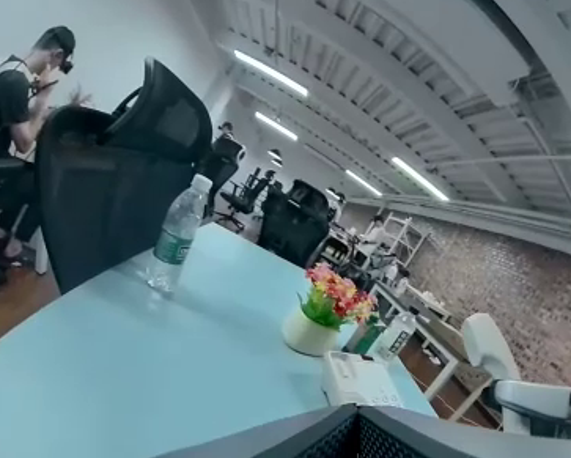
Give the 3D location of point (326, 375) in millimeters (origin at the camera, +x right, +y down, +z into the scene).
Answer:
(61, 258, 367)

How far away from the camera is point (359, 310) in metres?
0.442

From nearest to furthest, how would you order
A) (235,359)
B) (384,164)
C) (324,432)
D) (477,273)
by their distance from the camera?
1. (324,432)
2. (235,359)
3. (477,273)
4. (384,164)

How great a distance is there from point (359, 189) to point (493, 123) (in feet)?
10.978

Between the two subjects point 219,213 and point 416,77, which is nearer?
point 416,77

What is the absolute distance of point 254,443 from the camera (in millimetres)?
62

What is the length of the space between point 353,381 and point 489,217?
4041 millimetres

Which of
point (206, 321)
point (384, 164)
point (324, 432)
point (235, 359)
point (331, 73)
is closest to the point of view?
point (324, 432)

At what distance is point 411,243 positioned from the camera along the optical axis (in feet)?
15.593

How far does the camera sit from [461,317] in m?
2.774

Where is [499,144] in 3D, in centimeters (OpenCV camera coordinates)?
(249.9, -124.5, 219.6)

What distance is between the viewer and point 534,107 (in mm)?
1374

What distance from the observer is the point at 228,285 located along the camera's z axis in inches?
24.30

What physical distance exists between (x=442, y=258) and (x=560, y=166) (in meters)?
2.850

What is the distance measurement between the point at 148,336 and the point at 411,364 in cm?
298.2

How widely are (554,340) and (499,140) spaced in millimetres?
2551

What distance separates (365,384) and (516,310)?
3.299m

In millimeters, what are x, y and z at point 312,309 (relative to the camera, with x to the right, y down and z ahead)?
(49, 162, 464)

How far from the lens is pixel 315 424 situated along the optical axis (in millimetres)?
72

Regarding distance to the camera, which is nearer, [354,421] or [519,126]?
[354,421]

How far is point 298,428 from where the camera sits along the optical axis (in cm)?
7.0

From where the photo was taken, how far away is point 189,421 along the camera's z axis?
233 millimetres

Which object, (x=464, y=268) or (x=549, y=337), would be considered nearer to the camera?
(x=549, y=337)
